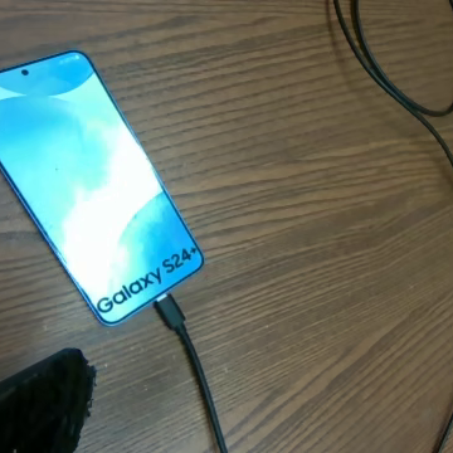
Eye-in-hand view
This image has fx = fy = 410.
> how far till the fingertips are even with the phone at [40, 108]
Approx. 0.17 m
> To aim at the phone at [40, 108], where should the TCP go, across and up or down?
0.14 m left, 0.03 m up
